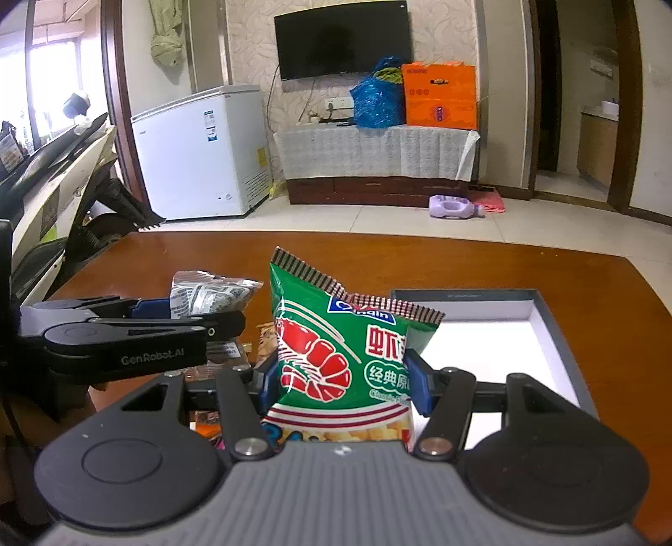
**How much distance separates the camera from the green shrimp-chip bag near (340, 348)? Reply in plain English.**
Depth: 0.12 m.

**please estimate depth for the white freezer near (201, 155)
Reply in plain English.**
It's 1.76 m away.

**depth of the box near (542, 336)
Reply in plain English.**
About 0.28 m from the camera.

